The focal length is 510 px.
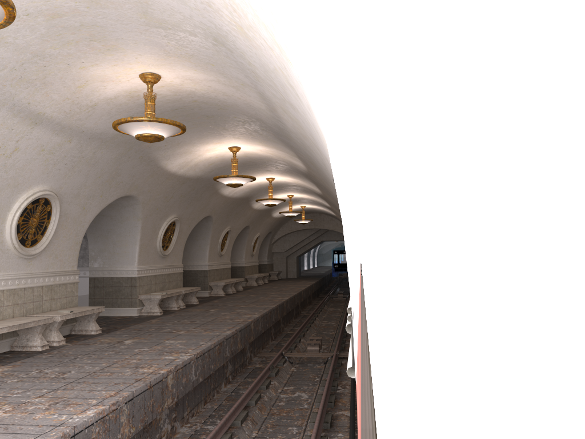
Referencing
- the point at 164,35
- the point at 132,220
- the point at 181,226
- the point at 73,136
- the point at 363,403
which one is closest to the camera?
the point at 363,403

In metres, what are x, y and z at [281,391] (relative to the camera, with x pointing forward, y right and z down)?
(9.68, -0.20, 3.28)

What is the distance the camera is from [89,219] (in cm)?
1027

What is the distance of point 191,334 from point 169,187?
4.72 m

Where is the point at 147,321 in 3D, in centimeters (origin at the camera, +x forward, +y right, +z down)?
(1152, -331, 232)

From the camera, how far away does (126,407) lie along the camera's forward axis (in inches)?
209

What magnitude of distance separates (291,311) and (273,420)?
10898mm

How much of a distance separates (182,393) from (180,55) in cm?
448

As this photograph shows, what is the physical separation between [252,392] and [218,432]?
2.12m

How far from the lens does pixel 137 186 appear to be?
11.4m

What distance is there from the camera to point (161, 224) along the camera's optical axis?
13.8 meters

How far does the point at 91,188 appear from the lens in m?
9.79

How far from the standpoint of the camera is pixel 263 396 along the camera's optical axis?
351 inches

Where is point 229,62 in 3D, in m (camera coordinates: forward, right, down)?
(5.70, -0.70, -1.77)

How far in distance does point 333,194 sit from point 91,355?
7.12 metres

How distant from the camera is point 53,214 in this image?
8951 mm

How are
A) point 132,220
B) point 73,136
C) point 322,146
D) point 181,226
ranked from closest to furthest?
point 322,146, point 73,136, point 132,220, point 181,226

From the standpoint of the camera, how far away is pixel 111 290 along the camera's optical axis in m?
12.8

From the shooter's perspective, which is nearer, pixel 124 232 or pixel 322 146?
pixel 322 146

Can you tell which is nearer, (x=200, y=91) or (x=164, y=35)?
(x=164, y=35)

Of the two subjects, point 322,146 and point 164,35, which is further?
point 164,35

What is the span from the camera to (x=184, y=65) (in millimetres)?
6650

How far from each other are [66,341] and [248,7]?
767cm
